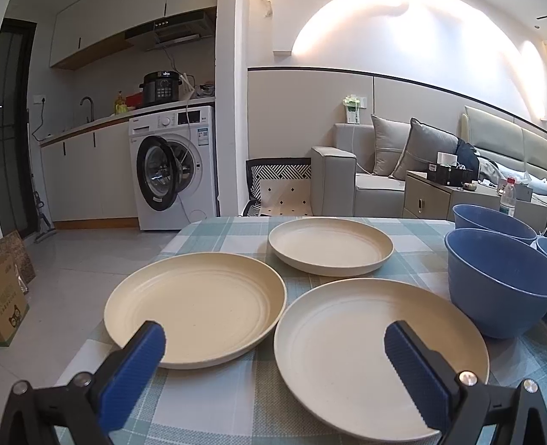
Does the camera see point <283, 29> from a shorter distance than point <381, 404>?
No.
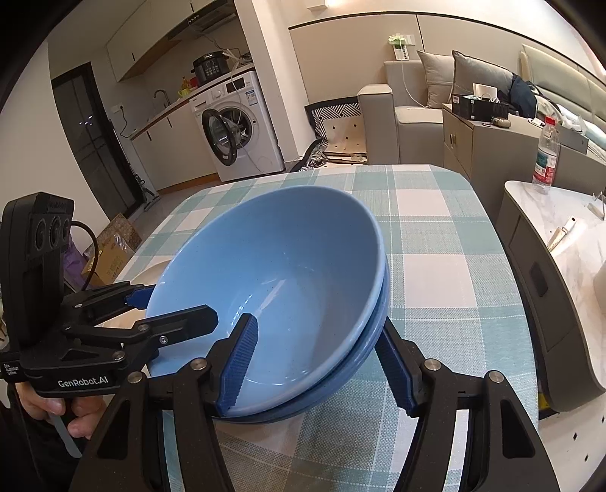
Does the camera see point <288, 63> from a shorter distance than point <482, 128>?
No.
